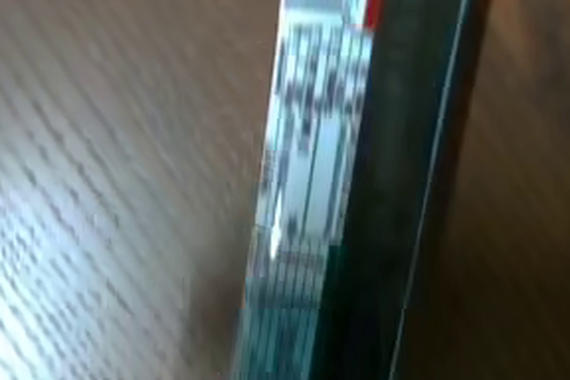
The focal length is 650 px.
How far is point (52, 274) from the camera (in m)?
0.138
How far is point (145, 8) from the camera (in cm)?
12.4
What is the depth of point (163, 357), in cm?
14.0
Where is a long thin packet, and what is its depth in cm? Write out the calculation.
Position in the image: (323, 226)
Opposite edges: (255, 217), (425, 245)
Apparent size = sqrt((425 - 255)^2 + (245 - 217)^2) = 172 px
Real size ≈ 3.0 cm
Depth = focal length * real size / apparent size = 650 * 3.0 / 172 = 11.3 cm
